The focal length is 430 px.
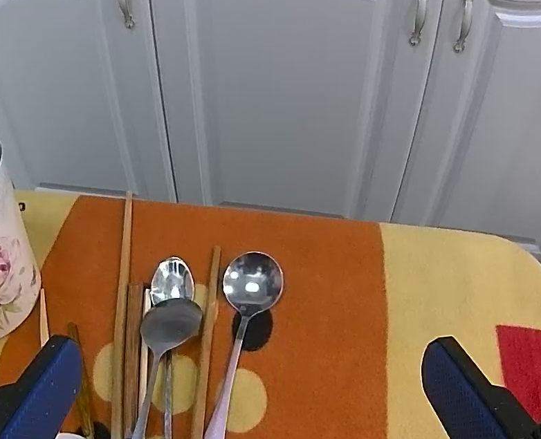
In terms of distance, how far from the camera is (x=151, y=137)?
77.6cm

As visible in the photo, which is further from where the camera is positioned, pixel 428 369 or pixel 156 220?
pixel 156 220

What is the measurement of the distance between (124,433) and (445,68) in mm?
636

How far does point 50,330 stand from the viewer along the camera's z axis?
26.0 centimetres

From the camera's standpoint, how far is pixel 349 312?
280 millimetres

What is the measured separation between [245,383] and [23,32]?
2.400ft

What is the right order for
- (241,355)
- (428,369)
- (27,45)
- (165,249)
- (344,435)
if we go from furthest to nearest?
(27,45)
(165,249)
(241,355)
(344,435)
(428,369)

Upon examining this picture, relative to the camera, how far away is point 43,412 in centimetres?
8.0

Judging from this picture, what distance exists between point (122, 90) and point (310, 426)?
663 mm

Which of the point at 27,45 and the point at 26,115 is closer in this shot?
the point at 27,45

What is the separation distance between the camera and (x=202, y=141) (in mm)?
769

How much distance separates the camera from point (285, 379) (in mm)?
244

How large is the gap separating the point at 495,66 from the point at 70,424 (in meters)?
0.699

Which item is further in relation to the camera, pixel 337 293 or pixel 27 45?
pixel 27 45

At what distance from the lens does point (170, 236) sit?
1.068 feet

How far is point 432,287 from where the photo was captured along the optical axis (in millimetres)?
294

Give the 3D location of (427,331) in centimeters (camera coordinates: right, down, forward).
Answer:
(10.7, 7.5, 26.8)

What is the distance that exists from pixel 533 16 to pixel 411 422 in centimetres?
60.1

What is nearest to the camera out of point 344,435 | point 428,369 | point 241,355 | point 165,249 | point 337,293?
point 428,369

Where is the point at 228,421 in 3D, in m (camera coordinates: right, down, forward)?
(-0.023, 0.115, 0.223)

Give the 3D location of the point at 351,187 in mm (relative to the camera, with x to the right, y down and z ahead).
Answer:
(153, -60, 797)

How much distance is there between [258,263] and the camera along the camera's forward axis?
283 mm

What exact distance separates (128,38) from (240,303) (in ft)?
1.799
